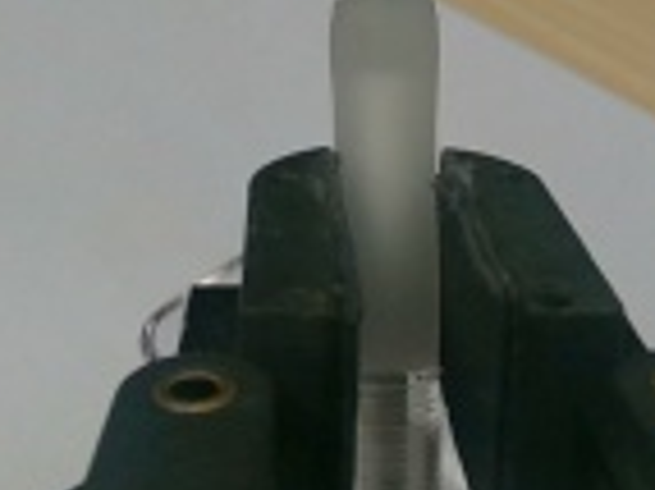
- Pick the nearer of the surface at 643,107 and the surface at 167,272.
- The surface at 167,272
- Okay, the surface at 89,386 versus the surface at 501,6: which one's closer to the camera?
- The surface at 89,386
- What's the camera depth reading for the surface at 387,34 (centimeters)?
- 8.6 centimeters
